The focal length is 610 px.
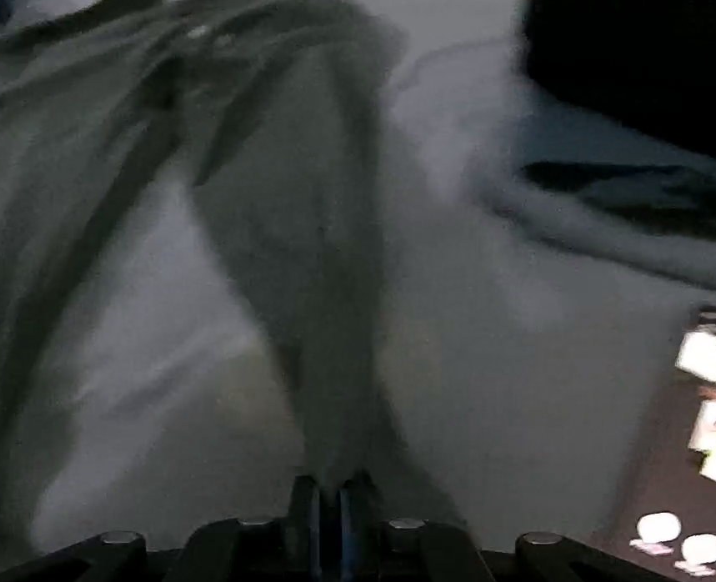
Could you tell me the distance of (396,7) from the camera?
0.60 metres

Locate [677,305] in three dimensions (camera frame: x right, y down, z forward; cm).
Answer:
(16.0, 0.5, 28.6)

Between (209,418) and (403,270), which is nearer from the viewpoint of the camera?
(209,418)

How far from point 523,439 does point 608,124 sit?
17.7 cm

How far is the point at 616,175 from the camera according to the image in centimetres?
30.0

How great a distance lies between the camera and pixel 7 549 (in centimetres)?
21.5

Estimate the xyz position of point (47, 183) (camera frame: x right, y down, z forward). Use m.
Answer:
(-0.210, -0.077, 0.388)

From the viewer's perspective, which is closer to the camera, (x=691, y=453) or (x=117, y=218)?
(x=691, y=453)

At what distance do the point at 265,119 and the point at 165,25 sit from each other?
25.4 centimetres

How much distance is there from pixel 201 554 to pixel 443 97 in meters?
0.41

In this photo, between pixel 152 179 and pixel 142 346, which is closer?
pixel 142 346

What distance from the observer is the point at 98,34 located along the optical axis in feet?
1.94

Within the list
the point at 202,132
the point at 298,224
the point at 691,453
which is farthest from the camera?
the point at 202,132

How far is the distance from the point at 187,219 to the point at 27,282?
0.10m

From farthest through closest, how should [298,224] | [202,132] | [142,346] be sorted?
[202,132] → [298,224] → [142,346]

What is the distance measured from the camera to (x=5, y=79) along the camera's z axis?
52.3cm

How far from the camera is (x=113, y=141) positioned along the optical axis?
1.360ft

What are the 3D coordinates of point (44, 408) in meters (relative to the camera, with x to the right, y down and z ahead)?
(-0.146, 0.053, 0.263)

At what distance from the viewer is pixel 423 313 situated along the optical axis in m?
0.29

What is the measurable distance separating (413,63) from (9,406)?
15.31 inches

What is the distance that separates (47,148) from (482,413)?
365mm

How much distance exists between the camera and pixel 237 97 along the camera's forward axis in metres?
0.45

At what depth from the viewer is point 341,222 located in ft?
1.12
